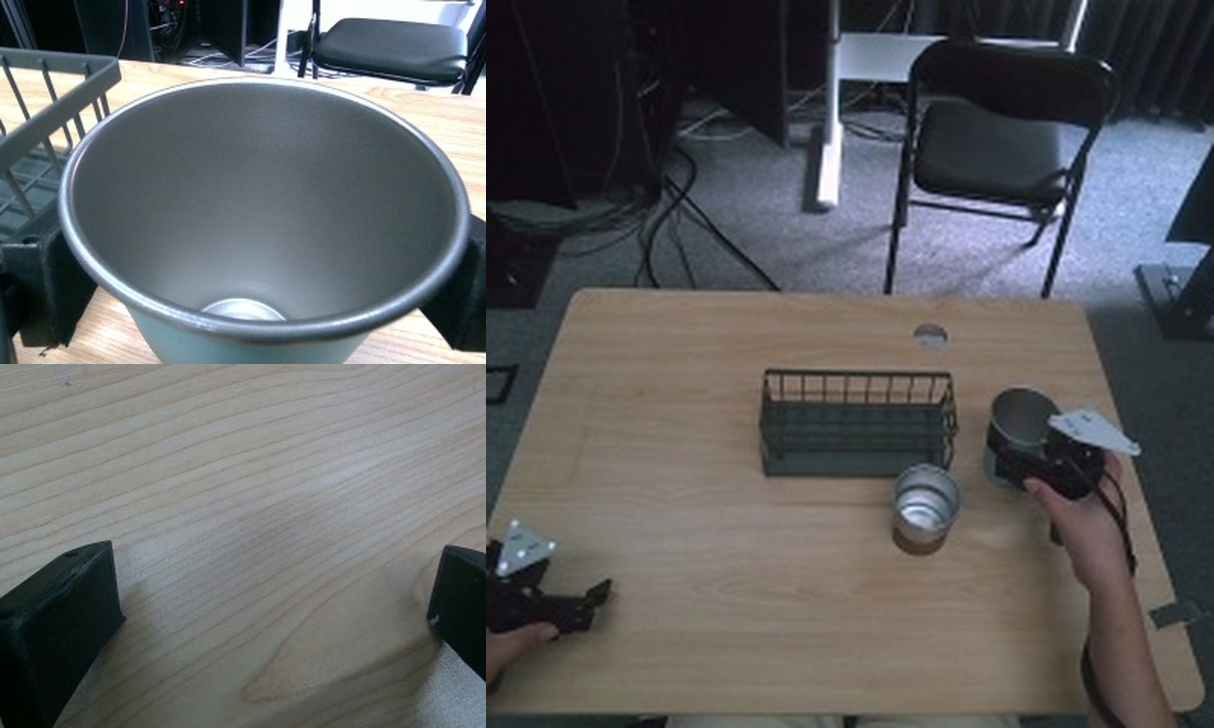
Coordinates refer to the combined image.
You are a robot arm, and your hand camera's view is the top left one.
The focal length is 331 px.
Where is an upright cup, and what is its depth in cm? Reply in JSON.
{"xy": [263, 228], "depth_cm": 13.2}
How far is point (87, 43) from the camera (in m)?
1.418
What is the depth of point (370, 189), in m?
0.094
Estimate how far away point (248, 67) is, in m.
1.881
